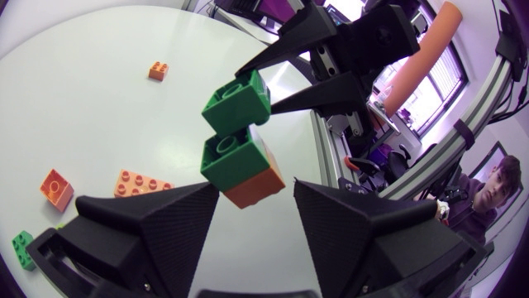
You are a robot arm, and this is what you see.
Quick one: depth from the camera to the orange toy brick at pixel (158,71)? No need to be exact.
30 centimetres
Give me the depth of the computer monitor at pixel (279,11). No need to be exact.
116 centimetres
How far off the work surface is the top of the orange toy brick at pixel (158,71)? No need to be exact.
2 centimetres
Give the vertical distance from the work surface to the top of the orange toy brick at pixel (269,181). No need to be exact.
14 centimetres
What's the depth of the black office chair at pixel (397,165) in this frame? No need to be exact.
131 centimetres
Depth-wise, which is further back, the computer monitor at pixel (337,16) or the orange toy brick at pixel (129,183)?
The computer monitor
